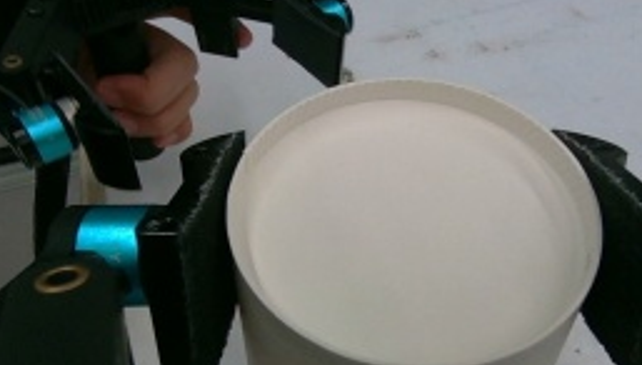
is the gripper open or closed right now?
partly open, around an object
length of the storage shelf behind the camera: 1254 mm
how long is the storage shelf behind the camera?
1254 mm
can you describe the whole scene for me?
a pale cylinder with a raised rim sits between two black gripper pads, over a whitish surface with a few faint marks. at the upper left, a hand is wrapped around a black handle, next to black parts with shiny blue pieces.
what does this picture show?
a black gripper holds a round, off-white cylindrical object between its jaws, with a person's hand and another black device behind it.
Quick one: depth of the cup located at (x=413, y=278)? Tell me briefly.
About 7.5 cm from the camera.
